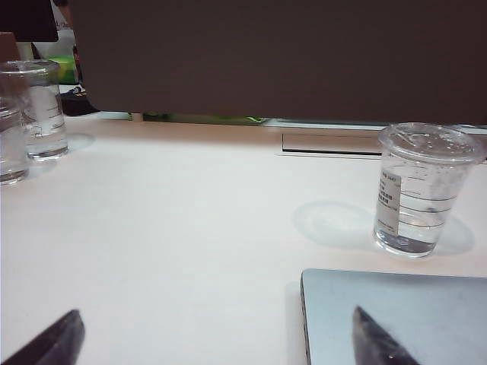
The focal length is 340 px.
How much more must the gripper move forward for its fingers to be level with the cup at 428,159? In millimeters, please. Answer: 213 millimeters more.
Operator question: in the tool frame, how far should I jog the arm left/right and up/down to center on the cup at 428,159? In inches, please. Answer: The sideways and vertical offset from the gripper's axis to the cup at 428,159 is 6.5 inches to the right and 2.0 inches down.
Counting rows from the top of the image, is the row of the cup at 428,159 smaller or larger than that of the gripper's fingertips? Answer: The row number is smaller for the cup at 428,159.
